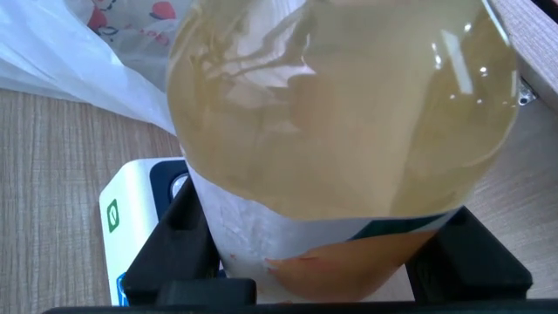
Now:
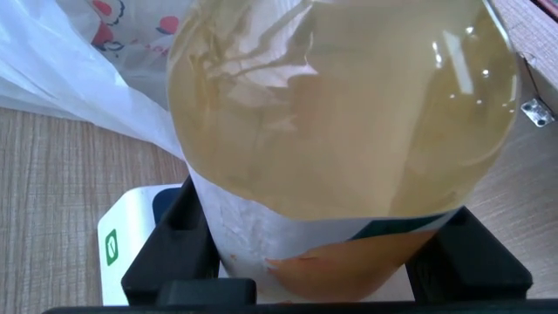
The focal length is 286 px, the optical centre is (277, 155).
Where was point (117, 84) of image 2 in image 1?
[113, 63]
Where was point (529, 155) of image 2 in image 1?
[512, 133]
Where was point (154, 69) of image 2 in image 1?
[149, 53]
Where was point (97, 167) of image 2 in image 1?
[96, 145]
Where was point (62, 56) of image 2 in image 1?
[60, 37]
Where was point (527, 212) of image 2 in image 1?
[509, 188]
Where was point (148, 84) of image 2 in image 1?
[143, 67]
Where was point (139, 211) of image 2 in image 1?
[137, 181]
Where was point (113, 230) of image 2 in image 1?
[114, 200]
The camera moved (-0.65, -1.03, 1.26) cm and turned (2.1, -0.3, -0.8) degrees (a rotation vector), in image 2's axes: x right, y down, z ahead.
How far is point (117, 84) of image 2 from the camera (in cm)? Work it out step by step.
In image 1: (113, 63)
Lens distortion: small
With the camera's turn undone = (113, 63) rotated by (-2.1, 0.3, 0.8) degrees = (118, 72)
Shift in y = 72 - 84 = -12 px
Pixels from centre = 72 - 155 = -83 px
Depth = (focal length · move down - pixels from centre · move ahead) / shift = (286 · (-1.03) - (-83) · 1.26) / (-12) = (-294.58 - (-104.58)) / (-12) = -190 / (-12) = 15.8 cm
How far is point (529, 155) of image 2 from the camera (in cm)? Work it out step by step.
In image 1: (512, 133)
Lens distortion: small
With the camera's turn undone = (512, 133) rotated by (-2.1, 0.3, 0.8) degrees = (514, 147)
Shift in x = 514 - 529 = -15 px
Pixels from centre = 514 - 277 = 237 px
Depth = (focal length · move right - pixels from centre · move ahead) / shift = (286 · (-0.65) - 237 · 1.26) / (-15) = (-185.9 - 298.62) / (-15) = -484.52 / (-15) = 32.3 cm
